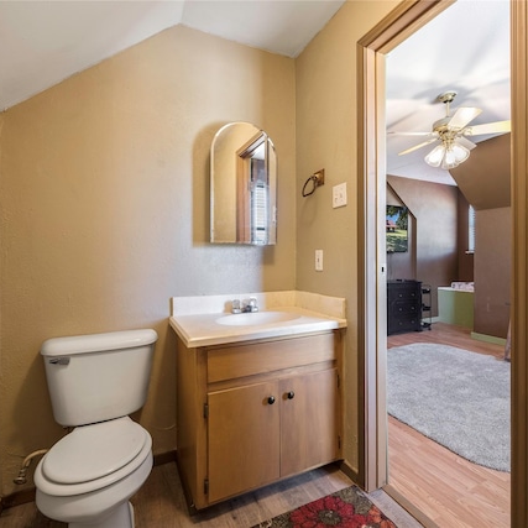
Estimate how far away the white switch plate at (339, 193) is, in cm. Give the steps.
Edge pixels: (339, 183), (339, 207)
Physical size ~ 12.7 cm
Size in the image = 207 - 183 = 24 px
Focal length ~ 310 px
Distance = focal length * physical size / size in the image = 310 * 12.7 / 24 = 164.0 cm
